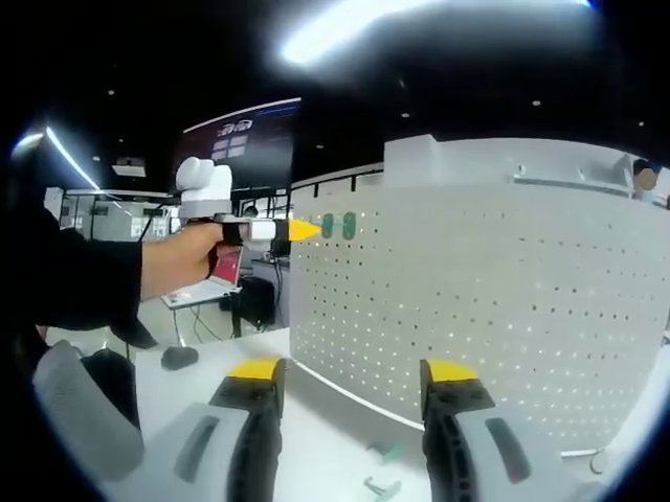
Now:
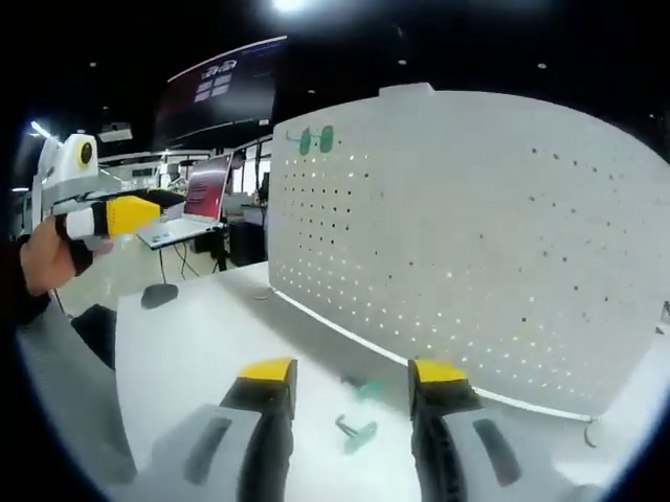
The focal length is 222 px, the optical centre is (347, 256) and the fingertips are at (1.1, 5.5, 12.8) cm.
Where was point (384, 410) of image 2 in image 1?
[408, 471]
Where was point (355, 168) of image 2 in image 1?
[372, 246]
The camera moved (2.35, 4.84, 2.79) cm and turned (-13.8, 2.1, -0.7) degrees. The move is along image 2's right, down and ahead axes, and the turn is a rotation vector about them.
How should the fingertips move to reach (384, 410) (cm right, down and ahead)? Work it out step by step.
In image 1: (408, 471)
Lens distortion: too large to triangulate
Estimated depth ≈ 21.0 cm
Right of the camera ≈ 4.3 cm
Down from the camera ≈ 18.1 cm
Offset = (right, down, depth) − fingertips = (4.3, 18.1, 21.0) − (1.1, 5.5, 12.8) = (3.2, 12.6, 8.2) cm
Between the fingers? no
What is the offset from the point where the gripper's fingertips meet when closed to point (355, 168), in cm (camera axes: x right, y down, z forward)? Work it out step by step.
In image 1: (372, 246)
Lens distortion: too large to triangulate
Estimated depth ≈ 28.7 cm
Right of the camera ≈ 1.1 cm
Down from the camera ≈ -12.0 cm
Offset = (right, down, depth) − fingertips = (1.1, -12.0, 28.7) − (1.1, 5.5, 12.8) = (0.0, -17.5, 15.9) cm
Between the fingers? no
